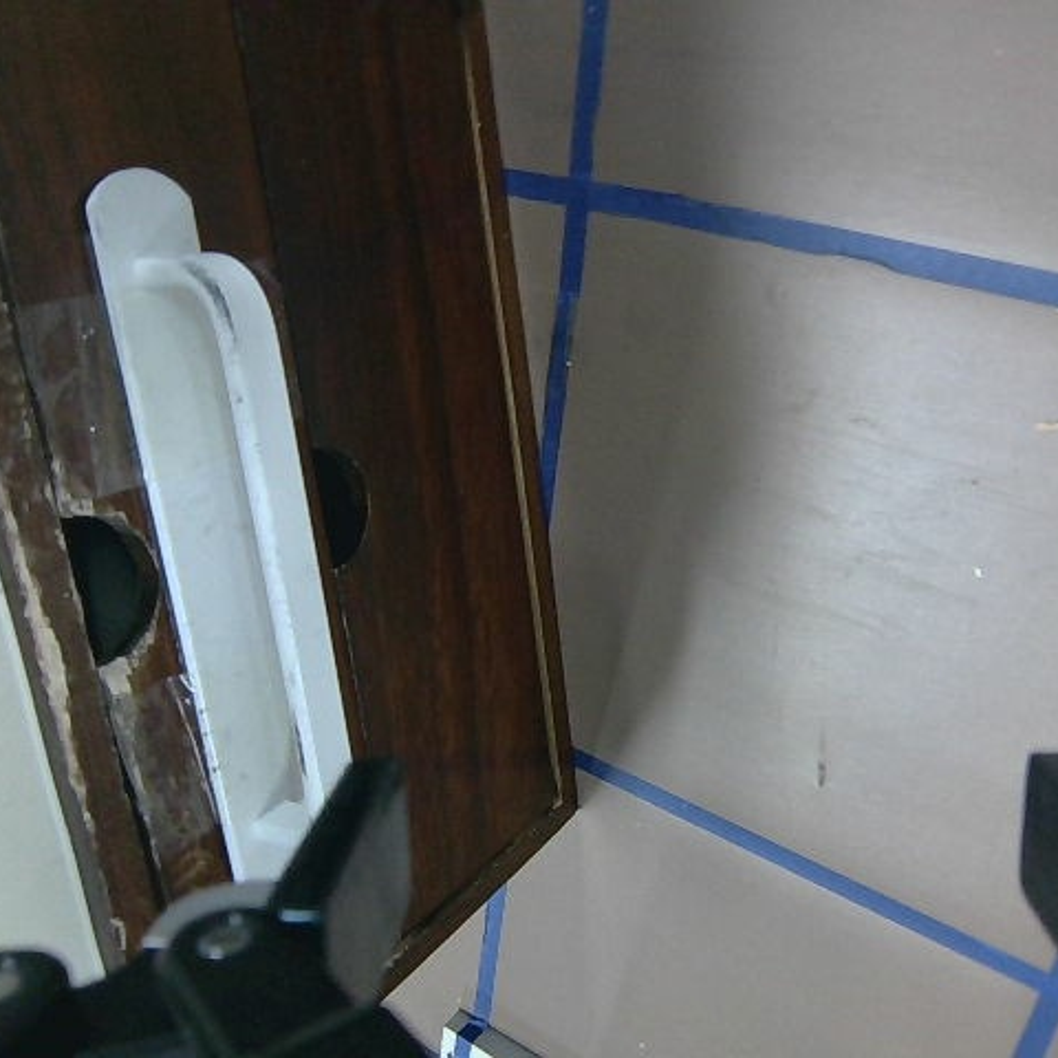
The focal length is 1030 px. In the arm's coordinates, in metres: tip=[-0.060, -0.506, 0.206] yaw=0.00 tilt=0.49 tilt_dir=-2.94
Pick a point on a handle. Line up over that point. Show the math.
Handle: at (190, 314)
Going straight down, the gripper lands at: (982, 476)
Gap right in the picture ≈ -0.159 m
Gap up in the picture ≈ 0.062 m
Picture right, in the arm's axes = (cos(yaw), sin(yaw)) = (cos(0.00), sin(0.00)) = (1.000, 0.000)
Picture up, in the arm's axes = (-sin(yaw), cos(yaw)) = (0.000, 1.000)
Move = gap right × picture right + gap up × picture up = -0.159 × (1.000, 0.000) + 0.062 × (0.000, 1.000) = (-0.159, 0.062) m
Target = tip + move = (-0.060, -0.506) + (-0.159, 0.062) = (-0.219, -0.444) m
Length of the move = √((-0.159)² + 0.062²) = 0.171 m
Lined up before moving (within 0.02 m)? 0.171 ≥ 0.02, so no
